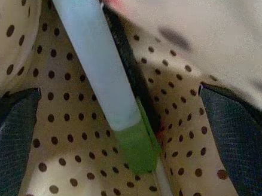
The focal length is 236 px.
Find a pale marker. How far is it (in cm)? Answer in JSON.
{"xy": [97, 70], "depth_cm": 10.3}
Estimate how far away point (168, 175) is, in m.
0.12
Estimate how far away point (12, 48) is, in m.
0.08
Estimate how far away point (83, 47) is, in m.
0.10
